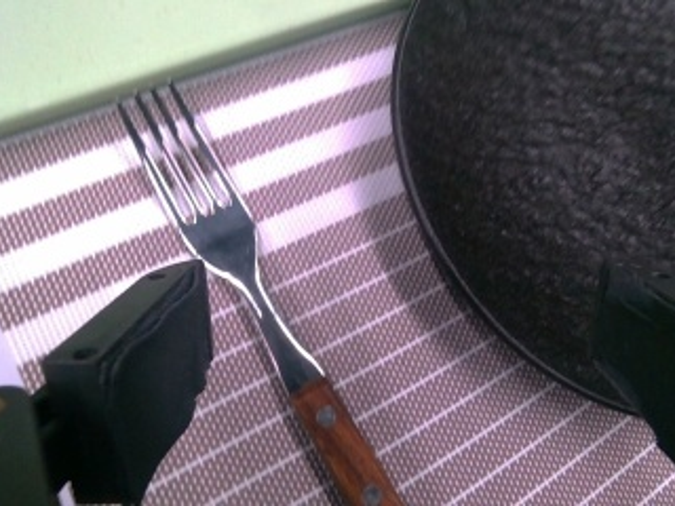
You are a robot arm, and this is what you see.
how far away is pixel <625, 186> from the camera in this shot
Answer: 17.6 centimetres or so.
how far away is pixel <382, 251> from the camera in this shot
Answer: 16.4 centimetres or so.
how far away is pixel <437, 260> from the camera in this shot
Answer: 14.4 centimetres or so.
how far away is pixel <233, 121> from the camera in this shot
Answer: 16.7 centimetres or so.
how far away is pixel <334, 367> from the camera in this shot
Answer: 15.3 centimetres or so.
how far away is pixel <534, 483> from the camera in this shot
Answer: 15.2 centimetres or so.
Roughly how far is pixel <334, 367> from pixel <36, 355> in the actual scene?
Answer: Estimated: 9.1 centimetres.
